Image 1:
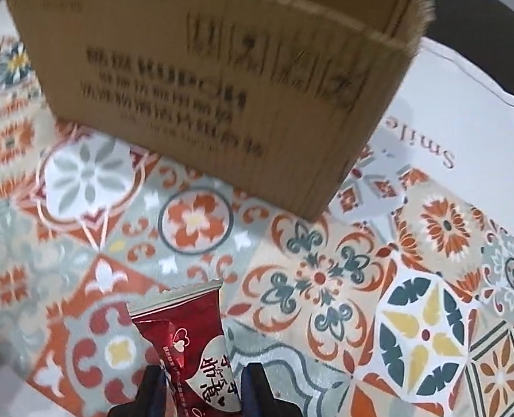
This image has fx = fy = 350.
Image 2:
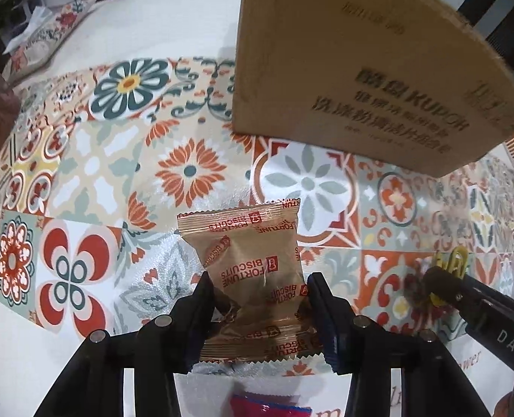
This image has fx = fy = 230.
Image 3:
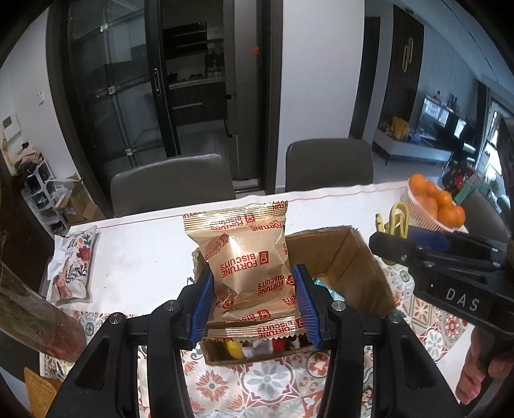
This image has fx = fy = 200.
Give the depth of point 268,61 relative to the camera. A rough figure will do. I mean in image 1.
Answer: I'd say 15cm.
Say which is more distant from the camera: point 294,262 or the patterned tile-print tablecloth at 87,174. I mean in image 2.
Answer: The patterned tile-print tablecloth at 87,174 is the more distant one.
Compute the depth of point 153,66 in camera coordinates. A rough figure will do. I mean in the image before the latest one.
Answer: Roughly 21cm.
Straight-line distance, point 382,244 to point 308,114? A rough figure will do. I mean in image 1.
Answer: About 13cm apart.
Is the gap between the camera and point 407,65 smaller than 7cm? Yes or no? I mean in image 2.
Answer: No.
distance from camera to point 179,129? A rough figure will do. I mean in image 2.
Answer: The depth is 18cm.
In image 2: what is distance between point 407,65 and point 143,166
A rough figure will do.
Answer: That's roughly 20cm.
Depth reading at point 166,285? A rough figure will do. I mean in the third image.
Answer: 37cm.
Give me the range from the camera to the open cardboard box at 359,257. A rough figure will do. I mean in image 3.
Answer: Depth: 26cm.
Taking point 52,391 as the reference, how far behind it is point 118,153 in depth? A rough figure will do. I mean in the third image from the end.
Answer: Point 118,153 is farther by 9cm.
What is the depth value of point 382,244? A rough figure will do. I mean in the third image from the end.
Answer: 26cm from the camera.
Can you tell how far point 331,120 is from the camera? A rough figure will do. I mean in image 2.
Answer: Looks like 15cm.
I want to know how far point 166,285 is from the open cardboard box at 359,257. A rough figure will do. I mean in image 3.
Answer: About 37cm apart.
